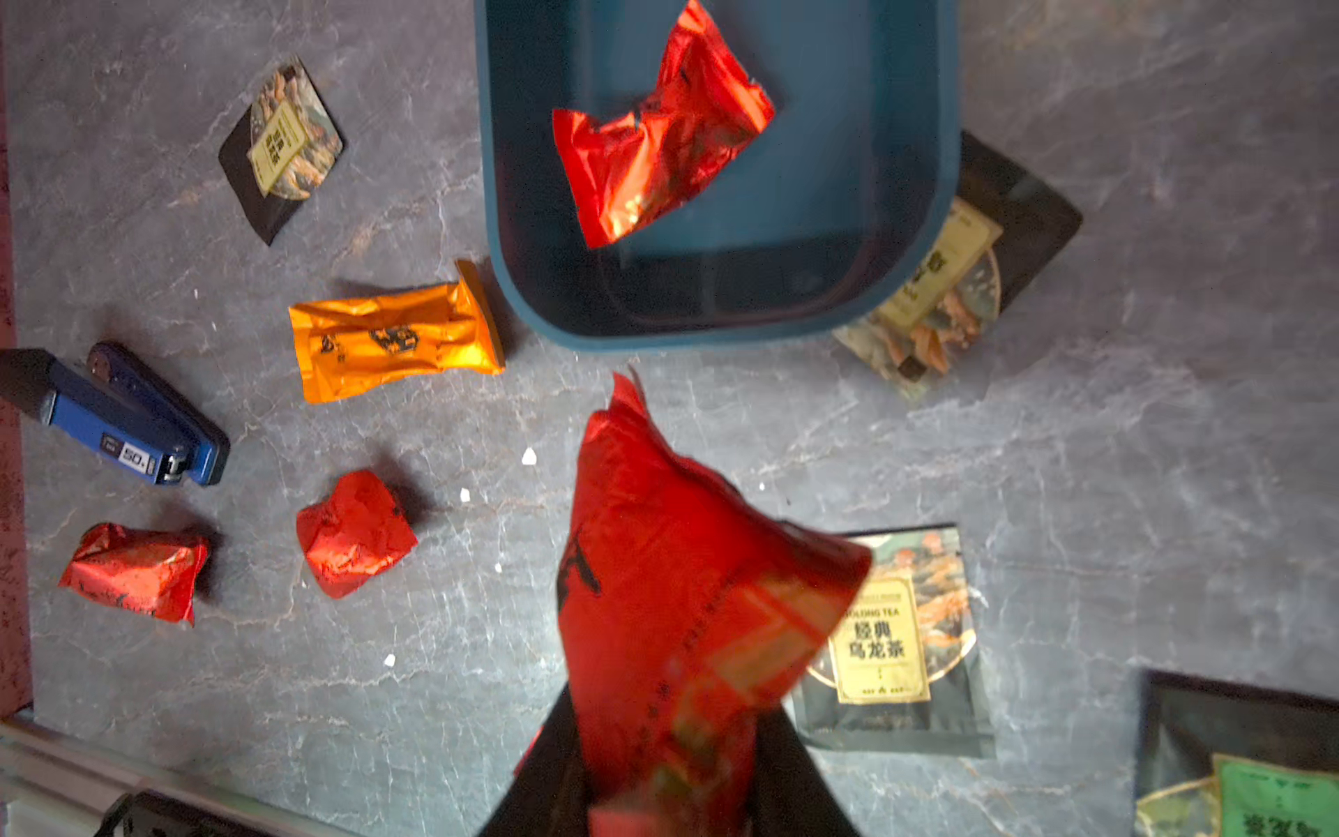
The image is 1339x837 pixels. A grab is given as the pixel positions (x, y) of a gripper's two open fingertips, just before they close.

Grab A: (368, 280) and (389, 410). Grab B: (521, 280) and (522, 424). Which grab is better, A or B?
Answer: A

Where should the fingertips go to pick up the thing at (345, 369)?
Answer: [[405, 276], [414, 402]]

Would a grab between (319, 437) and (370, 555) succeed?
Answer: No

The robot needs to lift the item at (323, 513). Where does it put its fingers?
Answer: [[344, 467], [392, 591]]

